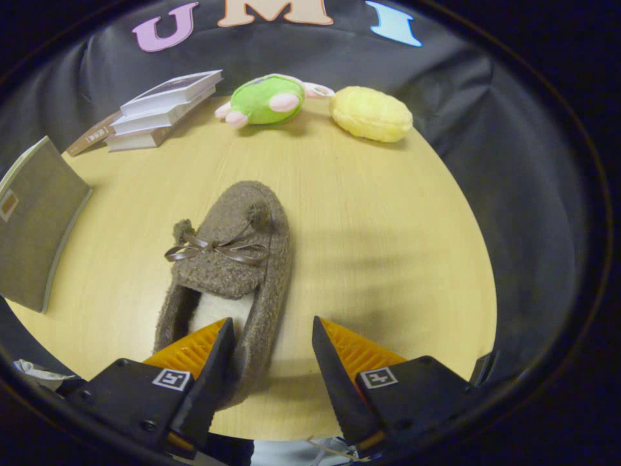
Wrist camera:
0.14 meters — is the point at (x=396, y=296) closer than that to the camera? no
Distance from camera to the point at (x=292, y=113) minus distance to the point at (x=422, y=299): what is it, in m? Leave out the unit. 0.118
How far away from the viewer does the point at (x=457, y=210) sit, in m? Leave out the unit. 0.309
